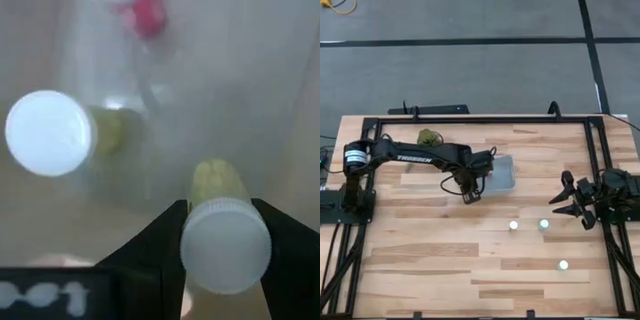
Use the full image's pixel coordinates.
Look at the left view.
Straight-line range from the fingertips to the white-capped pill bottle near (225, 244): 30 millimeters.
